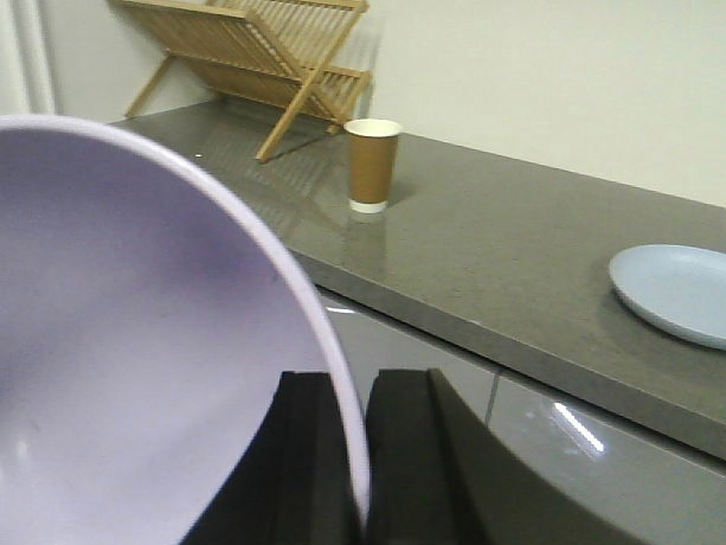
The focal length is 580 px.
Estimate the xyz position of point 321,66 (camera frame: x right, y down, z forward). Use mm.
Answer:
(-80, -403, 1149)

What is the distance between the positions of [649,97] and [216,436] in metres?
1.076

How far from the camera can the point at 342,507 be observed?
82 millimetres

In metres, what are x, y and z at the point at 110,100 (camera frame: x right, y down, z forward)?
(-0.551, -0.378, 1.290)

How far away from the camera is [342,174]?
3.532 feet

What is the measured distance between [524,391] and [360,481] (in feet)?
2.034

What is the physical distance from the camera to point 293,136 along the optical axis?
125.9cm

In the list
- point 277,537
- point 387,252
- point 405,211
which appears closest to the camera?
point 277,537

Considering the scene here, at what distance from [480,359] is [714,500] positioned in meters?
0.263

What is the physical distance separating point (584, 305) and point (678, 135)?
49.0 centimetres

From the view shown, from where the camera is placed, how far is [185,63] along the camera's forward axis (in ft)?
4.514

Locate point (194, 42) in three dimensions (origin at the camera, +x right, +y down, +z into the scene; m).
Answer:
(-0.348, -0.480, 1.220)

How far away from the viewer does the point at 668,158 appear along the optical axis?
41.19 inches

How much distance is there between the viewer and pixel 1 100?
1.115 meters

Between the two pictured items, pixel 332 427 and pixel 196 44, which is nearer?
pixel 332 427

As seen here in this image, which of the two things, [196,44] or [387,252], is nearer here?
[387,252]

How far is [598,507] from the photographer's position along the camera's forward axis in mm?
659

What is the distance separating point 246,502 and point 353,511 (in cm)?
1.5

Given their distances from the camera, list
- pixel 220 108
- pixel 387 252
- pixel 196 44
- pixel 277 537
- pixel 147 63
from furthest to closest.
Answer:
pixel 220 108, pixel 147 63, pixel 196 44, pixel 387 252, pixel 277 537

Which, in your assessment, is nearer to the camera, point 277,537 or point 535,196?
point 277,537

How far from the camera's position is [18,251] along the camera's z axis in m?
0.154

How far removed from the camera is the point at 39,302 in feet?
0.537

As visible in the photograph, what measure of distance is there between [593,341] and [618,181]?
0.562 meters
